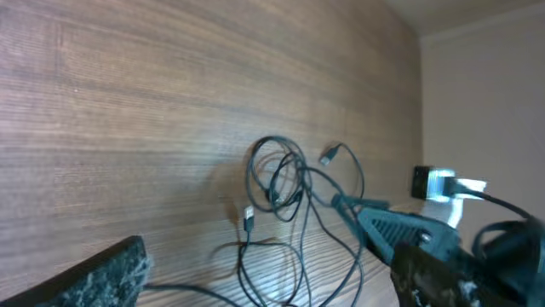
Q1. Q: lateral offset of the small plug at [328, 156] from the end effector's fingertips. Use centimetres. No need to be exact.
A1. Around 10 centimetres right.

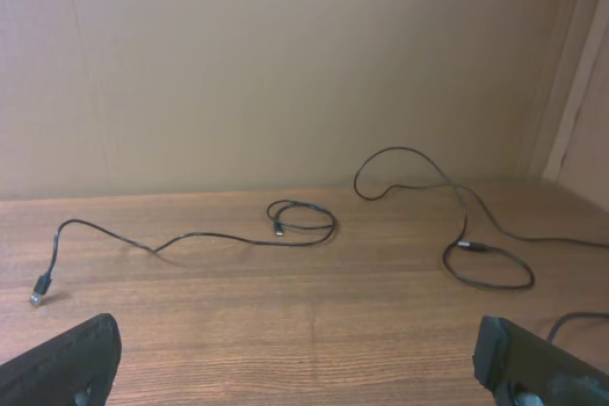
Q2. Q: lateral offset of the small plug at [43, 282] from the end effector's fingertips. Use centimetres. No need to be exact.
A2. Around 27 centimetres left.

